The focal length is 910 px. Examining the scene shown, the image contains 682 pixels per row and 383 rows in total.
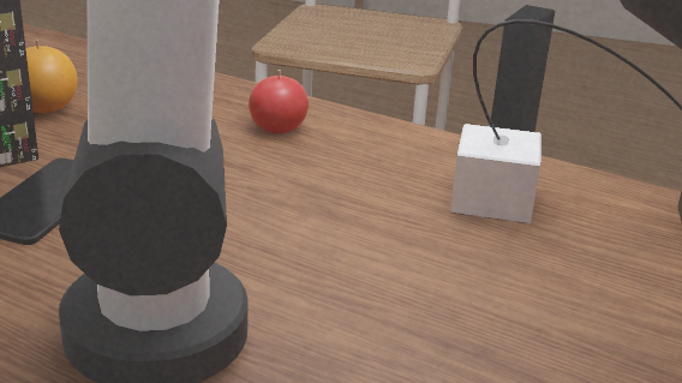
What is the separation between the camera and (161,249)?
597 mm

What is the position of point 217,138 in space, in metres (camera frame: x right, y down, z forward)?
(-0.092, -0.039, 0.672)

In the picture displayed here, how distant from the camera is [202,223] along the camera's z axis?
1.942ft

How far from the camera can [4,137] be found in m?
0.923

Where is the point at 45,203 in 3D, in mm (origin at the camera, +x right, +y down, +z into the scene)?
(-284, 12, 856)

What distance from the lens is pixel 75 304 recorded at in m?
0.670

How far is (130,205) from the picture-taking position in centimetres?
57.9

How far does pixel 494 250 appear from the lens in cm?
84.1

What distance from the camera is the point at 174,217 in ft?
1.926

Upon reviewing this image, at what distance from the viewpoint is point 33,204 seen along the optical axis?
0.853m

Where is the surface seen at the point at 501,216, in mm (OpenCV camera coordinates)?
(154, 24, 888)

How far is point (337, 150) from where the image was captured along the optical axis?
1012 millimetres
